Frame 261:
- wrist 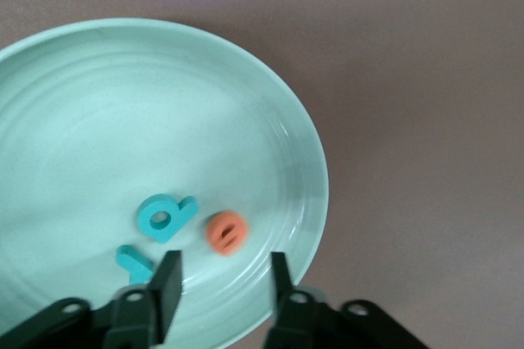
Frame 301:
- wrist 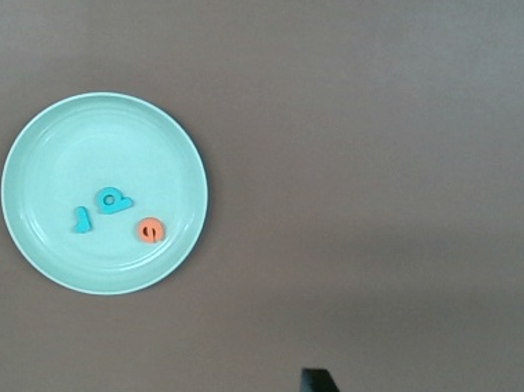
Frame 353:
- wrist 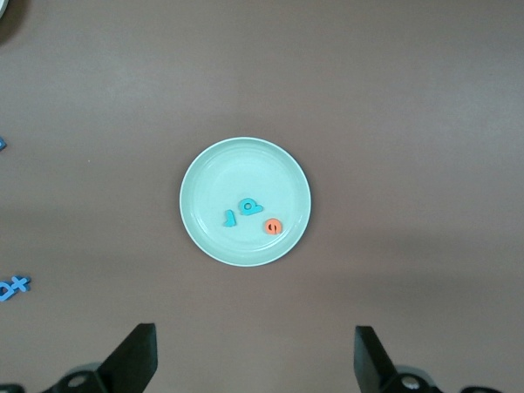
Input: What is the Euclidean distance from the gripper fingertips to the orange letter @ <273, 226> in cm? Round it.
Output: The orange letter @ <273, 226> is 37 centimetres away.
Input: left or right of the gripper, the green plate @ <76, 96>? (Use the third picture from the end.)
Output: Should be left.
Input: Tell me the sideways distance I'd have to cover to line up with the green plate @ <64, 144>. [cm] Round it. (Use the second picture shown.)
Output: About 10 centimetres to the left, I think.
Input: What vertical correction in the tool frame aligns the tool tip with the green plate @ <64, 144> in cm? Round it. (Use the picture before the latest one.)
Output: A correction of 6 centimetres up.
